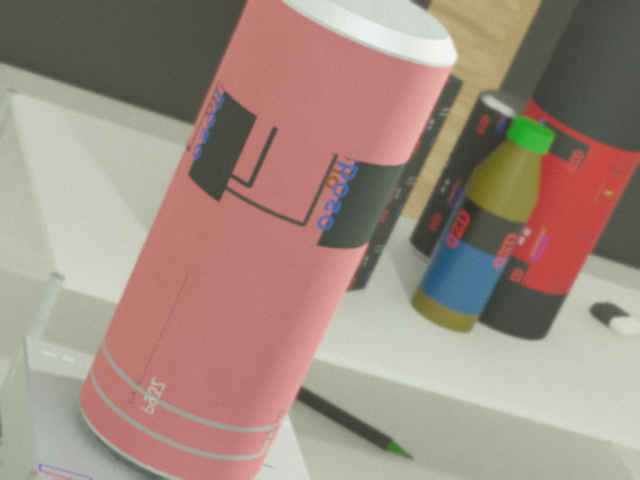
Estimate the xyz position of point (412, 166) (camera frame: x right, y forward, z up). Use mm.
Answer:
(62, 1263, 49)

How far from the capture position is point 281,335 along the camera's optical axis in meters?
0.477

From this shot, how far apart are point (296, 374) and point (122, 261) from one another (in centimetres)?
69.4

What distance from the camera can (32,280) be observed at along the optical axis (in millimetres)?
1438

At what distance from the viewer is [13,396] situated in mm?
523

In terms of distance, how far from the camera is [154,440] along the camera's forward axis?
19.07 inches

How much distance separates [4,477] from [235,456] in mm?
63

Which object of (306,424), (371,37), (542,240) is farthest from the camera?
(306,424)

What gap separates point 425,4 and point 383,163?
133.82 inches

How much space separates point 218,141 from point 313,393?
3.223 feet

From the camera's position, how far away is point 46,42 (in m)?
3.675

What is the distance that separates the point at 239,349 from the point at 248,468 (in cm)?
4.0

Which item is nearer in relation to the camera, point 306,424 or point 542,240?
point 542,240

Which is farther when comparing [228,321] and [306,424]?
[306,424]

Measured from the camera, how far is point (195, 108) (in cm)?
380.9

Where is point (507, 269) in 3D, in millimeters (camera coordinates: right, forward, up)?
(132, 1331, -21)

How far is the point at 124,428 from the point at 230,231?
6.2 cm

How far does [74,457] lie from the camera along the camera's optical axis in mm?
485

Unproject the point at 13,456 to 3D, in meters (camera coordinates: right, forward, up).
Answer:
(-0.081, 0.500, -0.057)

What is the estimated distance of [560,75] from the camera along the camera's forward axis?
51.22 inches

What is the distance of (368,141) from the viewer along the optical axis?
0.459 m

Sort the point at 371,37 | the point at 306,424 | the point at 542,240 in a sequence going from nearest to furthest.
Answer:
1. the point at 371,37
2. the point at 542,240
3. the point at 306,424

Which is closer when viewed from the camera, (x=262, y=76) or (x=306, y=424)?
(x=262, y=76)
